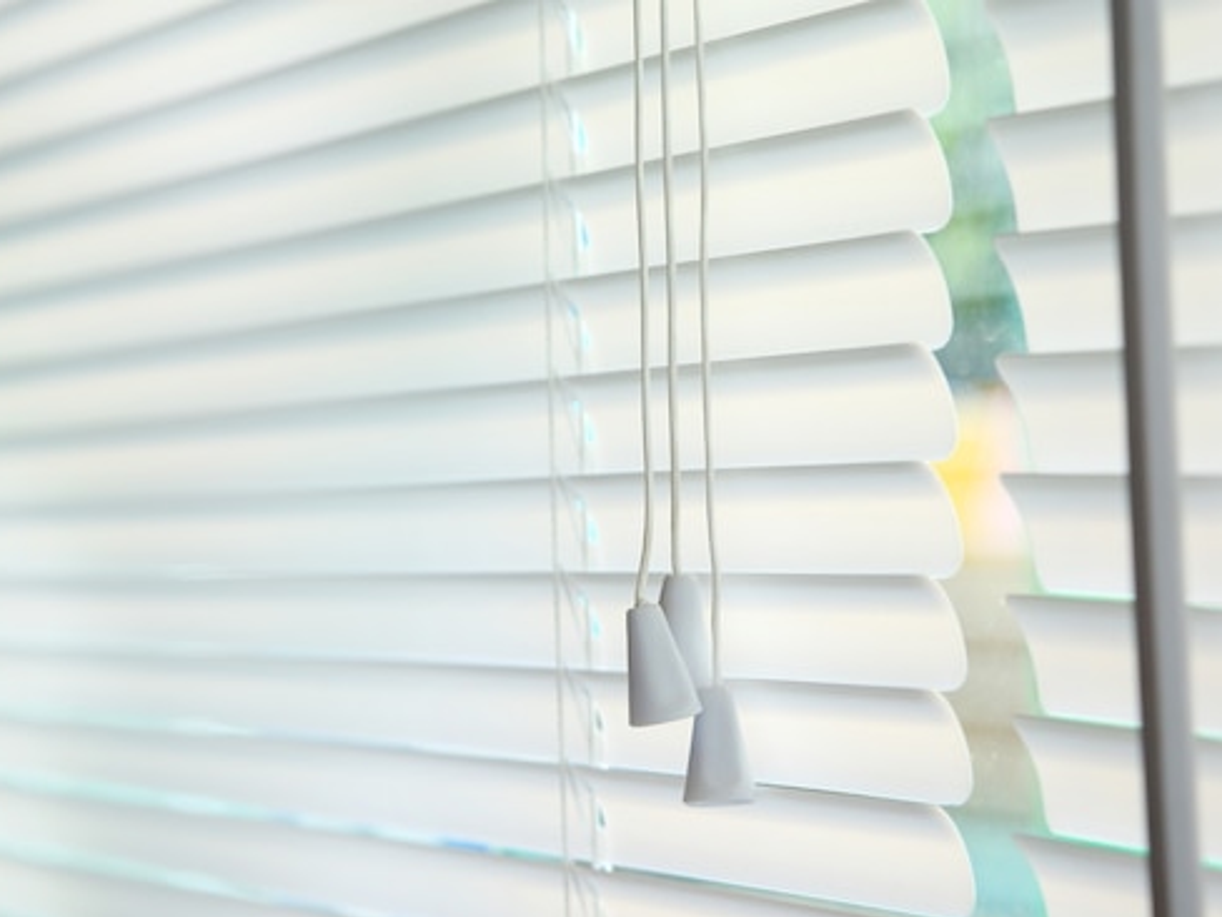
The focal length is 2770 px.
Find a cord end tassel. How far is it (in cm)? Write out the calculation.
Pixel: (657, 670)
Endpoints: (642, 602), (667, 720)
Size in pixels = √((667 − 642)² + (720 − 602)²) = 121 px
Real size ≈ 2.7 cm
Distance = focal length × real size / size in pixels = 2770 × 2.7 / 121 = 61.8 cm
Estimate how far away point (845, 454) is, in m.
0.656
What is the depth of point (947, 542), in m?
0.637
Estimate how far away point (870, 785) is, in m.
0.654
